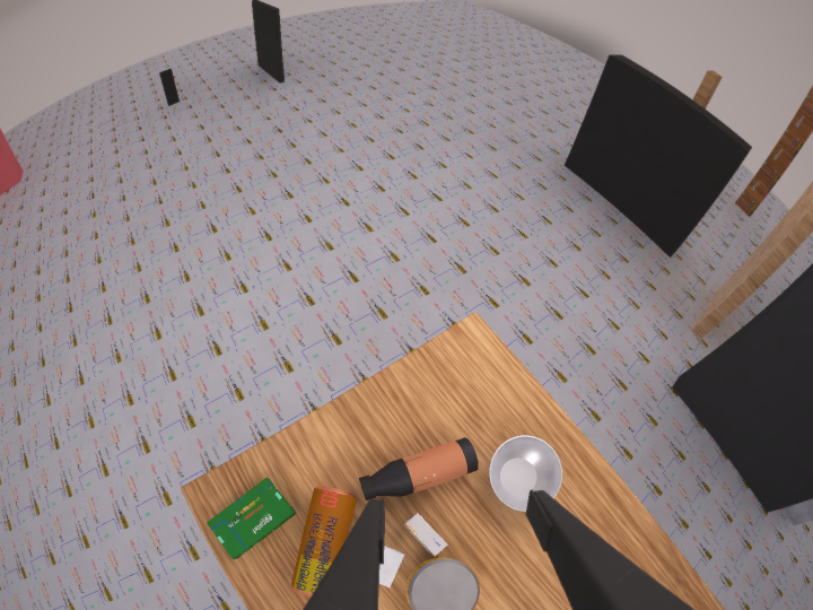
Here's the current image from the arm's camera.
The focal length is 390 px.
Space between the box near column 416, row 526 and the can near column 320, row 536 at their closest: 6.1 cm
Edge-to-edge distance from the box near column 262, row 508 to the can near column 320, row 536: 1.9 cm
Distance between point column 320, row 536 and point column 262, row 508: 8.9 cm
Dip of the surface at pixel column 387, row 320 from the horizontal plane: 0°
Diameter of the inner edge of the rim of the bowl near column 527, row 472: 9.9 cm
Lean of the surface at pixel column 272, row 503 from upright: 90°
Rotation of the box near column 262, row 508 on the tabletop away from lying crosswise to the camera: 44°
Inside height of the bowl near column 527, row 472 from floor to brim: 3.1 cm
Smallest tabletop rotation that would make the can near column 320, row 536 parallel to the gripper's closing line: 79°
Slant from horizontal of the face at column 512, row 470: 0°
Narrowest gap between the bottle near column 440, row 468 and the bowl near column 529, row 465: 1.4 cm
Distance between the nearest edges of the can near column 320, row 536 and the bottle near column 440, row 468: 0.9 cm
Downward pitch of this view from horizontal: 56°
